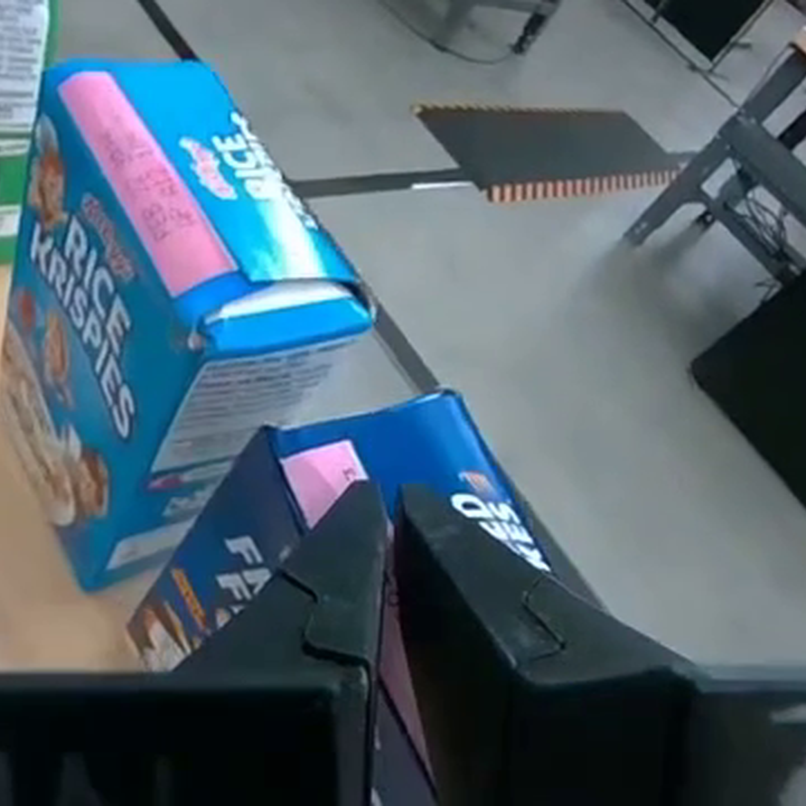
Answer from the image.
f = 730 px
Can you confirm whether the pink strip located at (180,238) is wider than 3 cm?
No
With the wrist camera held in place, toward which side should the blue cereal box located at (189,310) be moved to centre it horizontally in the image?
Right
